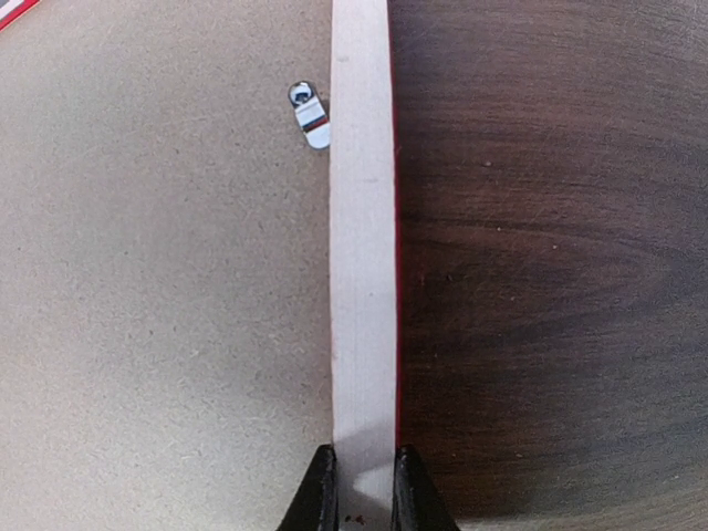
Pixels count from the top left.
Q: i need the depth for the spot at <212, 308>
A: 103 millimetres.
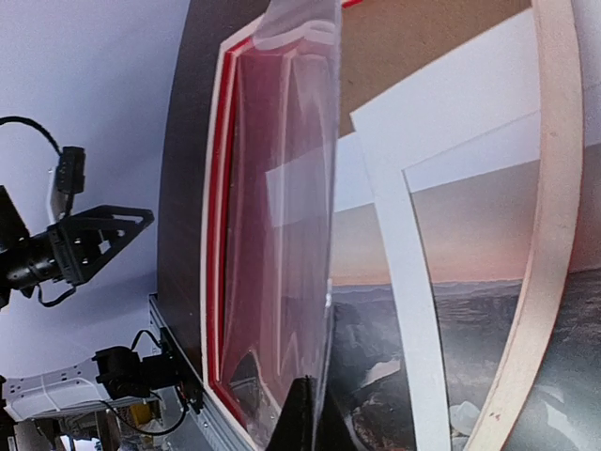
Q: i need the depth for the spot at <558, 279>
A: 106 millimetres.
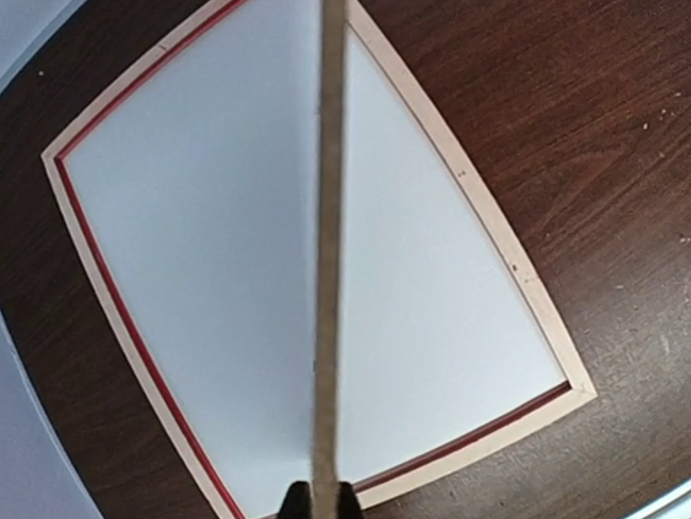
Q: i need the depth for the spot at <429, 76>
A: 354 millimetres.
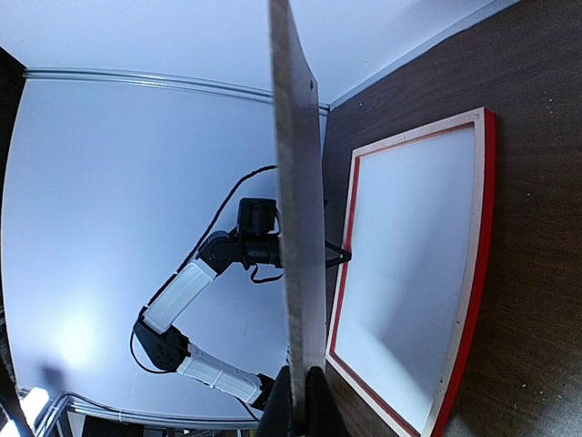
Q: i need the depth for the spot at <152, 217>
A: 766 millimetres.
